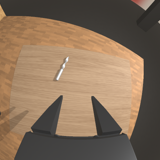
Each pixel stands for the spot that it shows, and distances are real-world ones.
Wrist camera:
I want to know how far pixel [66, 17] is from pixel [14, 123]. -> 153.3 cm
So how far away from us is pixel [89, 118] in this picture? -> 24.8 cm
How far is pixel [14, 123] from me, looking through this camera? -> 19.8 cm
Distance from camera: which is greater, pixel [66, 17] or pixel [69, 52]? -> pixel [66, 17]
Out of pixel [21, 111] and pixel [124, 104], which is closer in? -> pixel [21, 111]
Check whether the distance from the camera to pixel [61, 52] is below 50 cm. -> yes
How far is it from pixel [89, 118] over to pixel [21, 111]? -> 21.9 cm
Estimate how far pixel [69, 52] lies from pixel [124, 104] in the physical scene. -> 27.2 cm
